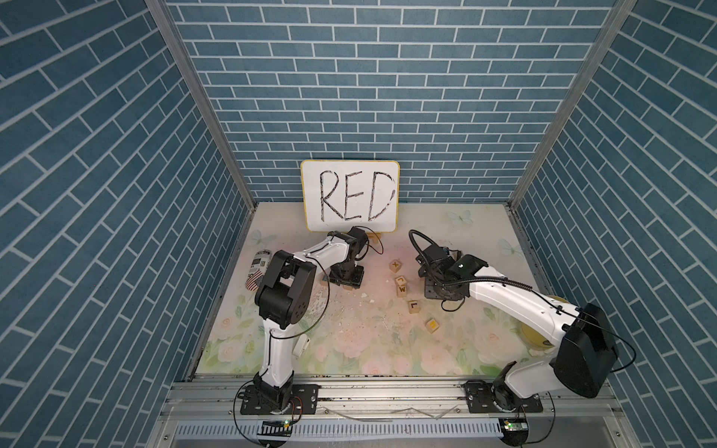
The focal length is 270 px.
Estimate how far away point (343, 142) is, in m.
1.03
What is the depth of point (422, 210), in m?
1.24
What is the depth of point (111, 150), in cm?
59.1
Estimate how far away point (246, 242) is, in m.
1.09
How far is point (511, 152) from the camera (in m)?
1.07
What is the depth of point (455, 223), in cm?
117.7
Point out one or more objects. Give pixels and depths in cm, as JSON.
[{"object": "wooden block purple L", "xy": [414, 306], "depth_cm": 90.2}, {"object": "white whiteboard yellow frame", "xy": [340, 196], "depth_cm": 101.1}, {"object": "wooden block letter X", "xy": [394, 266], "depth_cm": 99.8}, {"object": "wooden block yellow letter", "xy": [432, 324], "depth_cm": 86.0}]
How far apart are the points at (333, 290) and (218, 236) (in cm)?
47.1
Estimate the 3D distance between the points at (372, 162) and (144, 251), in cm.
69.0
